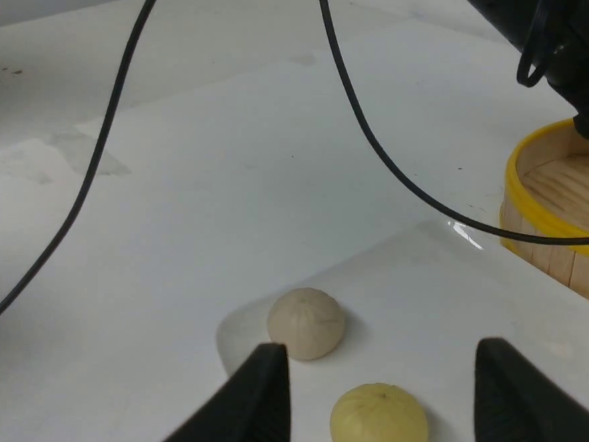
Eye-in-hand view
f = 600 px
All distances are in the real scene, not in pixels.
Straight-line distance, the point at <575, 409> to the point at <193, 69>: 93.5 centimeters.
How much farther the point at <577, 229> is than the point at <575, 409> from the camera: 32.8 centimeters.
Of the pair the point at <448, 51> and the point at <172, 132>, the one farther out is the point at <448, 51>.
Looking through the camera, the point at <307, 149> is about 69.0 centimeters away.
In this image, the depth of the point at <290, 33> is roughly 106.1 centimeters.
The distance separating the point at <307, 149> and the point at <290, 33> is roughly 44.5 centimeters.
